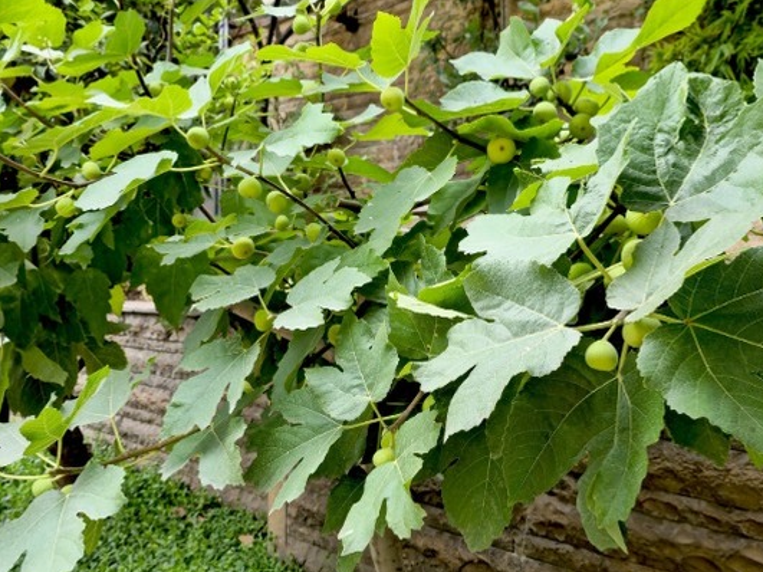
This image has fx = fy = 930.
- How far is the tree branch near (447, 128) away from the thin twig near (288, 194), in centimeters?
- 21.9 cm
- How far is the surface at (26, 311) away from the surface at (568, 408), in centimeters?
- 82.2 cm
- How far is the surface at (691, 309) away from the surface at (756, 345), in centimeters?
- 6.8 cm
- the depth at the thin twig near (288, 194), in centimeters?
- 115.2 cm
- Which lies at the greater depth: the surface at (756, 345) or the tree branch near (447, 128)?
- the tree branch near (447, 128)
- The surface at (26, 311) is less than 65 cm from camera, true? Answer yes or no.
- no
